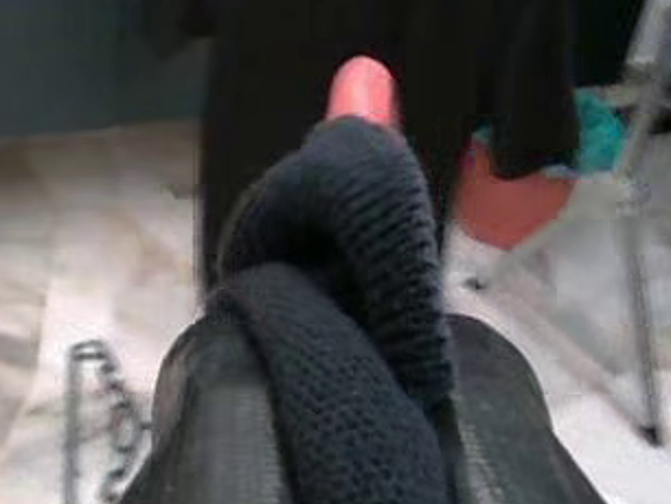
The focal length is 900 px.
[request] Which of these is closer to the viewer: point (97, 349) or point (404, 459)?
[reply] point (404, 459)
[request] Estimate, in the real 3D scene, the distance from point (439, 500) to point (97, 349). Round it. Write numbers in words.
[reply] fifty-one inches
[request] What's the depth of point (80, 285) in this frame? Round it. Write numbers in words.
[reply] fifty-six inches
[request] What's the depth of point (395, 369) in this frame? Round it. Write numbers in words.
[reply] three inches
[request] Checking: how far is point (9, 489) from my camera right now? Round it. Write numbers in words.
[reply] forty-one inches
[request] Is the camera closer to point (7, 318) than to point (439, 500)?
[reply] nope
